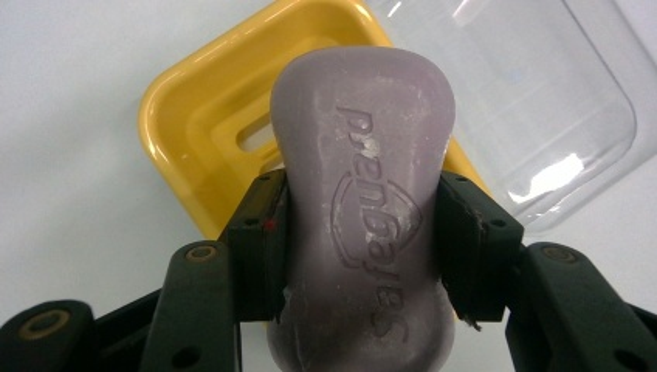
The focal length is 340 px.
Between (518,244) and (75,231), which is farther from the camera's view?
(75,231)

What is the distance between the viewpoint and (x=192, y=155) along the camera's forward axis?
12.6 centimetres

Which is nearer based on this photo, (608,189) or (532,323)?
(532,323)

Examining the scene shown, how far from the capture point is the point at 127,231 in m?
0.147

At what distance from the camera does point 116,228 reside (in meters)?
0.146

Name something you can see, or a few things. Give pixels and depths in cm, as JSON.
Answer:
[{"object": "yellow dish", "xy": [192, 132], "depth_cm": 13.0}, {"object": "soap bar", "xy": [364, 192], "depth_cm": 7.1}]

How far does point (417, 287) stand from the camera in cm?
7.3

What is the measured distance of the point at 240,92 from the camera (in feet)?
0.436

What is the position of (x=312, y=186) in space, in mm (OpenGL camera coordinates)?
(-4, 0, -72)

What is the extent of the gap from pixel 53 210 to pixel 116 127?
45 millimetres

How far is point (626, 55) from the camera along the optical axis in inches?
6.26

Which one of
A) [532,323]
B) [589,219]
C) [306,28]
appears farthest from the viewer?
[589,219]

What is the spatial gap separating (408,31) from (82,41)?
144 millimetres

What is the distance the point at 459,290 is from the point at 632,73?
16.3cm

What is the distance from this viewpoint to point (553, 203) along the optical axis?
0.157 m

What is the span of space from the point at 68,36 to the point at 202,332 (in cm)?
16.0

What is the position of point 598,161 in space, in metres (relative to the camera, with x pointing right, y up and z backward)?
(0.128, 0.012, -0.158)

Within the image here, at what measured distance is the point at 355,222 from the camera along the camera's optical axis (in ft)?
0.234
